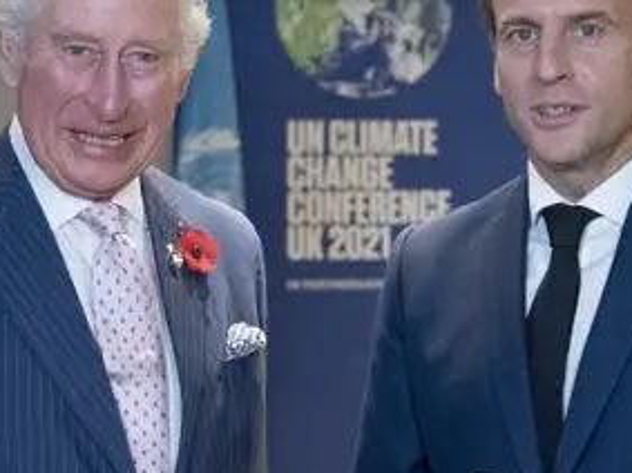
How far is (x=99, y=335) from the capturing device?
210cm

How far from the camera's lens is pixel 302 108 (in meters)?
7.02

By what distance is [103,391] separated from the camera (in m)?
2.03

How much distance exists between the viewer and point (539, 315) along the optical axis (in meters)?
2.16

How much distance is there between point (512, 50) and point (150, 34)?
1.48 feet

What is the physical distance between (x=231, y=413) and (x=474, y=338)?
1.08ft

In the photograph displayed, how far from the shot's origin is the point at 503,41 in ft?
7.17

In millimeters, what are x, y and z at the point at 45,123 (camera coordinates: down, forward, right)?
(-134, 2077, -322)

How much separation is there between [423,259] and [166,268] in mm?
345

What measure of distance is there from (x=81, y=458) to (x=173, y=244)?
1.15 ft

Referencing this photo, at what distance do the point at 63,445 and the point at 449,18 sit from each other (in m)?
5.22

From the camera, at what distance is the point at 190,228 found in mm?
2337

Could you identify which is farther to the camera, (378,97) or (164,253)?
(378,97)

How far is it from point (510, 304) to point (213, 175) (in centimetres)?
469

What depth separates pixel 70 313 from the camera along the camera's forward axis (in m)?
2.05

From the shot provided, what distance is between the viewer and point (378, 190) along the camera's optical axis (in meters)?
7.04

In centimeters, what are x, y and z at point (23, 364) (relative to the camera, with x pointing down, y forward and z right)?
(15, 203, -34)

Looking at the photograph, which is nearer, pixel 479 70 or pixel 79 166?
pixel 79 166

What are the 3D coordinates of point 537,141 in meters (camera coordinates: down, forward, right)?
(-0.12, 2.13, 0.27)

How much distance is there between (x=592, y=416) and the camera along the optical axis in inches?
80.0

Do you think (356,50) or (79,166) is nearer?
(79,166)
